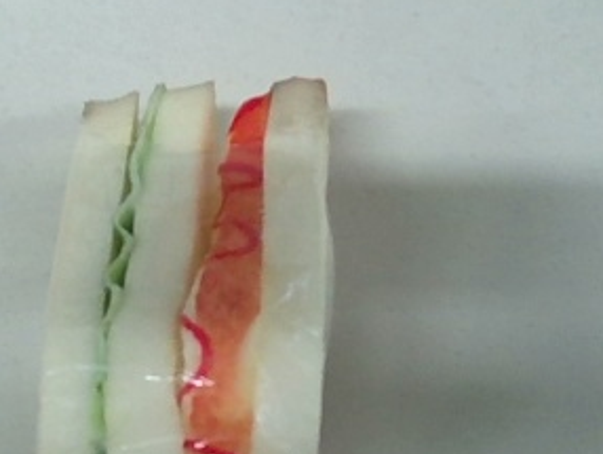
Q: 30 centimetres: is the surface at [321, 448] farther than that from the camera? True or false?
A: false
